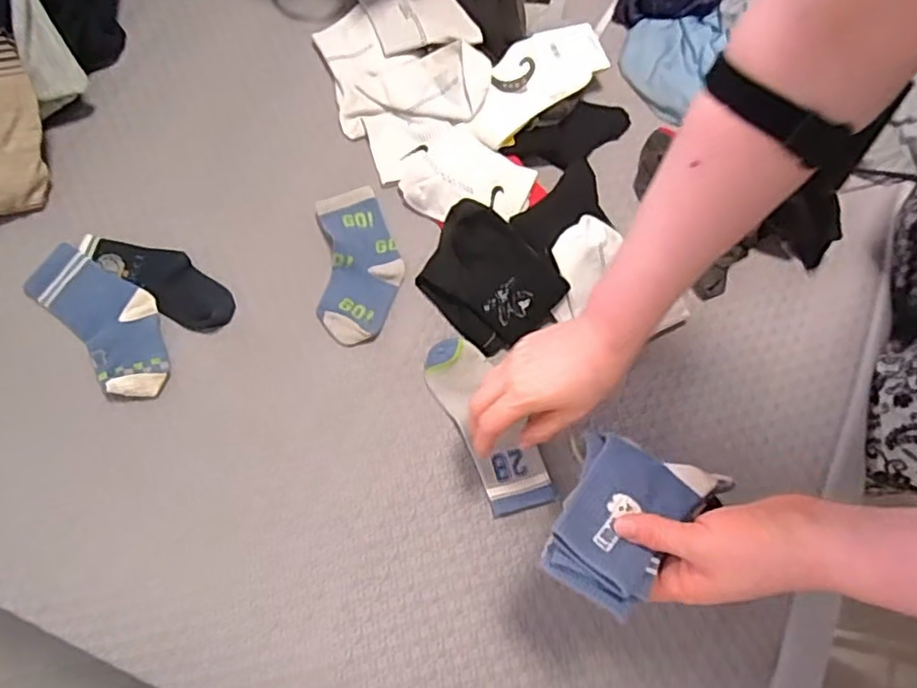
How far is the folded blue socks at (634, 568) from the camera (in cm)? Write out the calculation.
Edges: (676, 463), (617, 617)
True size ~ 11.4 cm
Size in the image = sqrt((676 - 617)**2 + (617 - 463)**2) = 165 px
Focal length ~ 620 px
Depth = focal length * true size / size in the image = 620 * 11.4 / 165 = 42.8 cm
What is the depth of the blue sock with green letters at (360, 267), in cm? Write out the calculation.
Edges: (360, 188), (362, 344)
True size ~ 15.9 cm
Size in the image = sqrt((362 - 360)**2 + (344 - 188)**2) = 156 px
Depth = focal length * true size / size in the image = 620 * 15.9 / 156 = 63.2 cm
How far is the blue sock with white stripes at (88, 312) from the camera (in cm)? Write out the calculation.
Edges: (53, 251), (163, 390)
True size ~ 17.0 cm
Size in the image = sqrt((163 - 53)**2 + (390 - 251)**2) = 177 px
Depth = focal length * true size / size in the image = 620 * 17.0 / 177 = 59.5 cm
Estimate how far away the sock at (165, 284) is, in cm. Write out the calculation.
Edges: (91, 236), (215, 332)
True size ~ 15.6 cm
Size in the image = sqrt((215 - 91)**2 + (332 - 236)**2) = 157 px
Depth = focal length * true size / size in the image = 620 * 15.6 / 157 = 61.6 cm
